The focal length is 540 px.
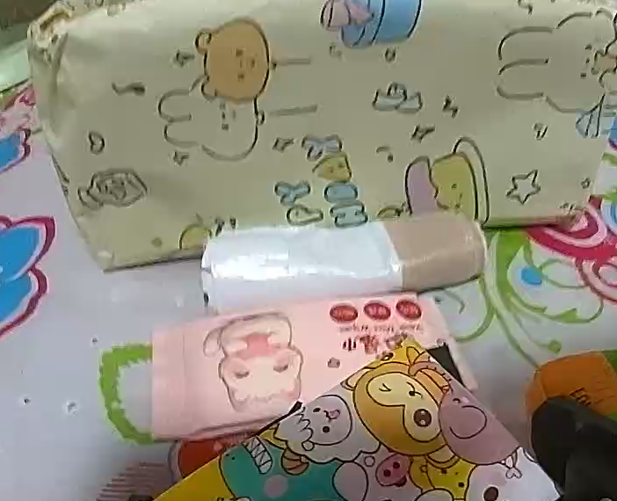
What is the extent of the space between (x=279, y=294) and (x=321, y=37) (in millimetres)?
80

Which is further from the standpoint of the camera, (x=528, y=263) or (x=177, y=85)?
(x=528, y=263)

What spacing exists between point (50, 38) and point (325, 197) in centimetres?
10.4

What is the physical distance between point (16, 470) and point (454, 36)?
184mm

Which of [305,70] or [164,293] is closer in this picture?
[305,70]

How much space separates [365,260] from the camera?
176mm

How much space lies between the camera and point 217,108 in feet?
0.51

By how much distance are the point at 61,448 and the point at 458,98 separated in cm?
16.4

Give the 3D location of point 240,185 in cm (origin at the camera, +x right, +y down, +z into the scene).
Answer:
(-2.2, -2.2, 17.7)

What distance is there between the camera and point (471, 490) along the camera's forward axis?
9.2cm

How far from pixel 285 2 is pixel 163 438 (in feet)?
0.41

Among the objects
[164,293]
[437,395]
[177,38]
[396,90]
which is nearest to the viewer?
[437,395]

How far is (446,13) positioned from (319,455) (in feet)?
0.41

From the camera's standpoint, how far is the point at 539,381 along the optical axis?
0.11m

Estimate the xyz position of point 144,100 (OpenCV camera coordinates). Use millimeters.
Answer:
(-47, -45, 148)

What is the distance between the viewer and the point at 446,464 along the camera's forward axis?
0.315 ft

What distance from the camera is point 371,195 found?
0.19 meters

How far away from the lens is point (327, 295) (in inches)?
6.80

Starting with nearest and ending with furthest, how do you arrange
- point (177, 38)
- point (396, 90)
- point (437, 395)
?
point (437, 395), point (177, 38), point (396, 90)

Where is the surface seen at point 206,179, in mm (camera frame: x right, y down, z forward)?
(-33, -24, 173)

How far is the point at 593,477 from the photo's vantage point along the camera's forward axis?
0.08m

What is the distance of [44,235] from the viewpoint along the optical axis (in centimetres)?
22.2

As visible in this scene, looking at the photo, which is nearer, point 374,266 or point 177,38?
point 177,38
